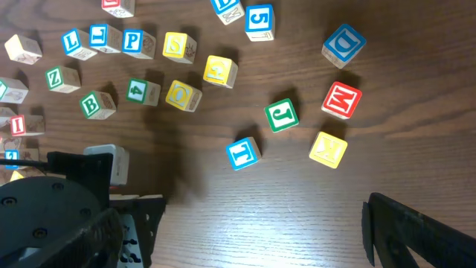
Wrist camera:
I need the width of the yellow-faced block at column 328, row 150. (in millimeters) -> ~31 millimetres
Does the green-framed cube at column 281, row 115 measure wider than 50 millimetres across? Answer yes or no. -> No
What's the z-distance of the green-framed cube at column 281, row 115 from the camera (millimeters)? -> ~264 millimetres
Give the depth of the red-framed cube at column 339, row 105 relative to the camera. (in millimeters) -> ~247 millimetres
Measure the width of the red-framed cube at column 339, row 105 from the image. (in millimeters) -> ~30 millimetres
